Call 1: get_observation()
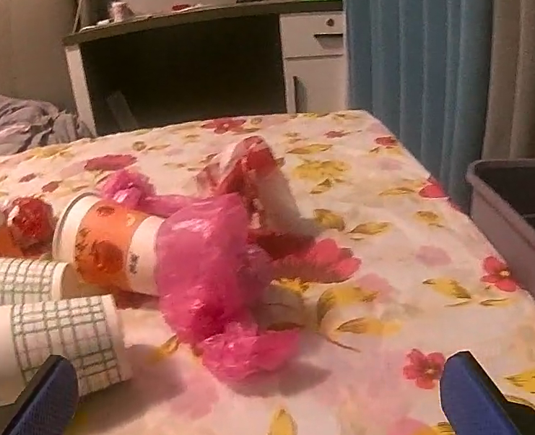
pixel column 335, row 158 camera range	51.6 cm
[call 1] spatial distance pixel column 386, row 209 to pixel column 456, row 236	7.2 cm
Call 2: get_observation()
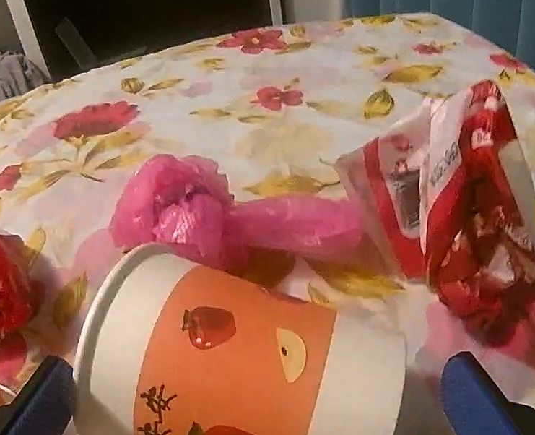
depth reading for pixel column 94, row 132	33.4 cm
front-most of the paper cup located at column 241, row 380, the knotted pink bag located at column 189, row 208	The paper cup
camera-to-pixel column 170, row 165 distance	18.2 cm
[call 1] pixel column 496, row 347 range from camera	24.1 cm
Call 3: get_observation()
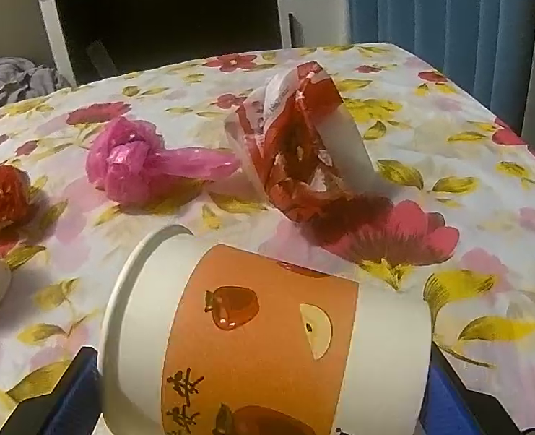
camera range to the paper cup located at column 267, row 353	10.1 cm
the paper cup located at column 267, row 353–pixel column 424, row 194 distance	20.4 cm
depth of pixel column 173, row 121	41.0 cm
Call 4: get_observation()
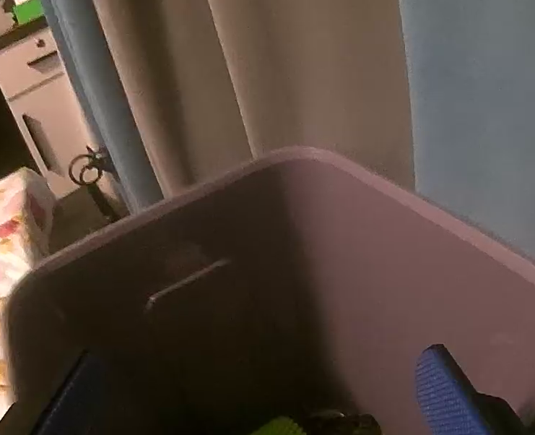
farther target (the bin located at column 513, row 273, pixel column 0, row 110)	Pixel column 0, row 110
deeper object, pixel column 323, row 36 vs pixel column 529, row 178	Pixel column 323, row 36
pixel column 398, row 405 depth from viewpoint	33.5 cm
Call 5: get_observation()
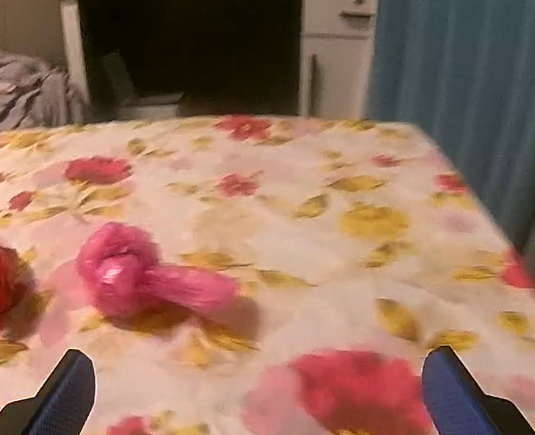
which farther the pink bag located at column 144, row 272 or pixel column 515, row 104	Pixel column 515, row 104
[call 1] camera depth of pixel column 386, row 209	40.2 cm
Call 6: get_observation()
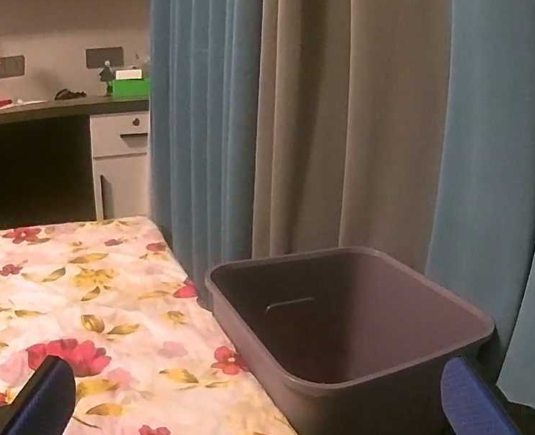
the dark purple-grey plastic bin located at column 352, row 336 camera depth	58.5 cm
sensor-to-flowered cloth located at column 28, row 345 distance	38.4 cm
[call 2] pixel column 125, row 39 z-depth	138.4 cm
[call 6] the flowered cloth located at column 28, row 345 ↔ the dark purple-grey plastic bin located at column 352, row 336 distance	40.9 cm
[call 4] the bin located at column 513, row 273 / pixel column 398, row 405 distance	20.3 cm
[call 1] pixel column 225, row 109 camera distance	167.0 cm
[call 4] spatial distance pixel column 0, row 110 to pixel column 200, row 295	119.9 cm
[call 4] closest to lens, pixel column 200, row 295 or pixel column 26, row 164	Pixel column 200, row 295
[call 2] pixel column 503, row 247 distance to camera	14.7 cm
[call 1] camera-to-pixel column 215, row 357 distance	23.7 cm
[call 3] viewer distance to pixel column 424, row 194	27.3 cm
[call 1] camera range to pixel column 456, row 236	35.5 cm
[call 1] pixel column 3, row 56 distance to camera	151.1 cm
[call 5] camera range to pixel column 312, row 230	35.9 cm
